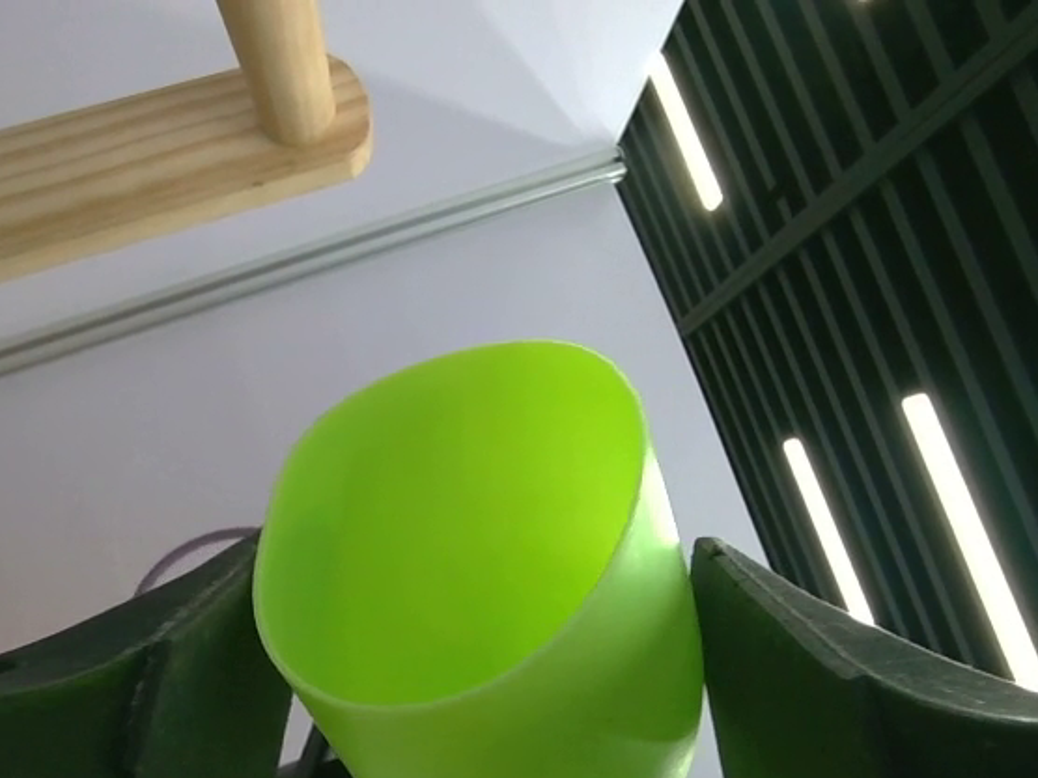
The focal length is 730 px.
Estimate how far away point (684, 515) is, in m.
0.87
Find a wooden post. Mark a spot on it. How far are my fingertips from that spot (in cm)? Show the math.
Where the fingertips would meet: at (500, 545), depth: about 14.9 cm
Wooden post: at (275, 36), depth: about 21.1 cm
Ahead = object depth - fingertip depth = 21.1 - 14.9 = 6.2 cm
Right of the fingertips: about -6.6 cm
Down from the fingertips: about -14.1 cm
Distance = sqrt(ahead^2 + right^2 + down^2) = sqrt(6.2^2 + (-6.6)^2 + (-14.1)^2) = 16.8 cm
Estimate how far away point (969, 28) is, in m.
1.54
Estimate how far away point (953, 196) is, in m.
1.69
